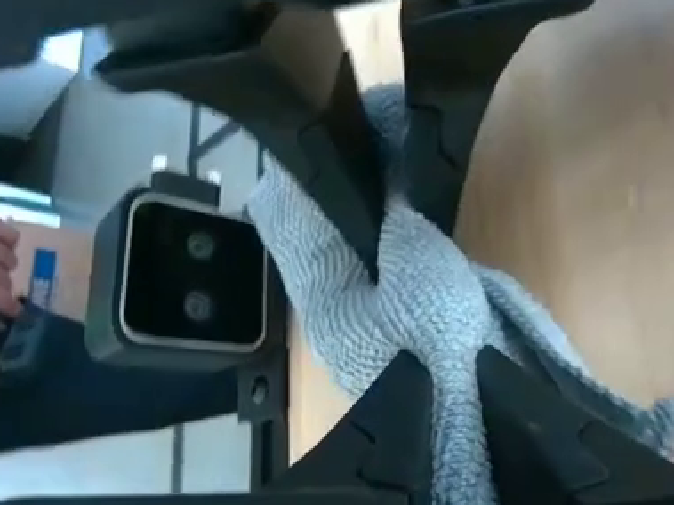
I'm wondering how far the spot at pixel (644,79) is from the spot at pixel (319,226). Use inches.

3.3

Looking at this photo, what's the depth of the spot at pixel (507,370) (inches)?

3.5

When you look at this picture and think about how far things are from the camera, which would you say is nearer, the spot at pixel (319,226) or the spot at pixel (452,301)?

spot at pixel (452,301)

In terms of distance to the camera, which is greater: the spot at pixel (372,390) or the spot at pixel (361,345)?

spot at pixel (361,345)

